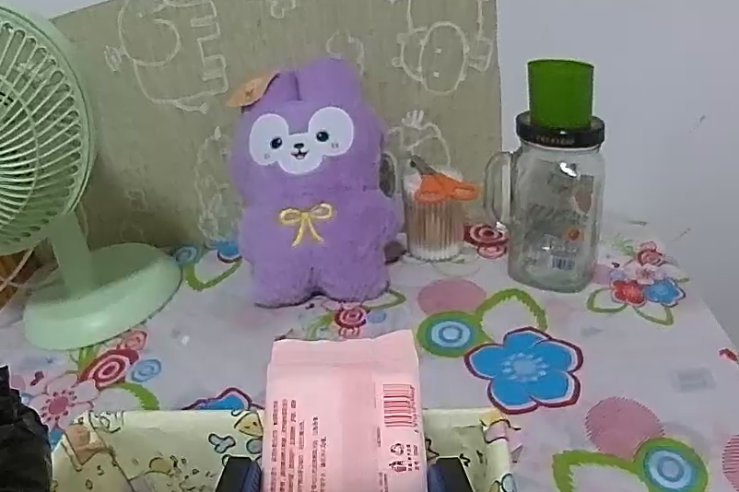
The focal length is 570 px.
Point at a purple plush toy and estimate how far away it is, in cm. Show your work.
Pixel: (315, 183)
Edges: (237, 192), (381, 174)
Size in pixels = √((381 - 237)² + (192 - 174)²) = 145 px
Actual size ≈ 12.3 cm
Distance = focal length × actual size / size in pixels = 570 × 12.3 / 145 = 48.4 cm
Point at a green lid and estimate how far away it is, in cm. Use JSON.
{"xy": [561, 96], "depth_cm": 36.8}
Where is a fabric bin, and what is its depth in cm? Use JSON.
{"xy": [127, 463], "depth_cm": 25.4}
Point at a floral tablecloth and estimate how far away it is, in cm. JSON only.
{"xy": [668, 463], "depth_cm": 29.3}
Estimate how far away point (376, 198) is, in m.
0.463
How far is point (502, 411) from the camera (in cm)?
35.2
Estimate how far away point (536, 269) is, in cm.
44.4
